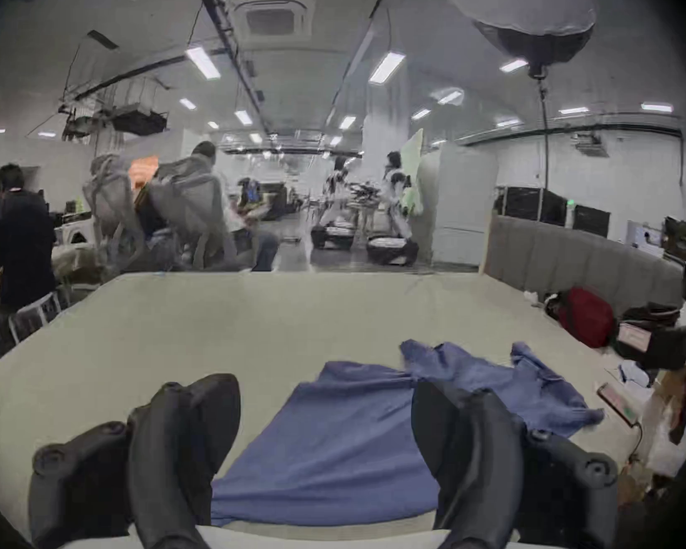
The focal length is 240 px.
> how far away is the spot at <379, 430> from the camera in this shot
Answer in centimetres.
30.6 centimetres.
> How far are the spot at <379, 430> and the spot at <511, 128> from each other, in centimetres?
860.1 centimetres.
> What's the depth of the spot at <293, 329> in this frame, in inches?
23.2 inches.
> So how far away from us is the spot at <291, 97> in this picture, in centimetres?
583.8 centimetres.
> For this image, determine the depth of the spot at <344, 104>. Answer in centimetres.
588.0 centimetres.
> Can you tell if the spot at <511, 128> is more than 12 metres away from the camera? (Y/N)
N.
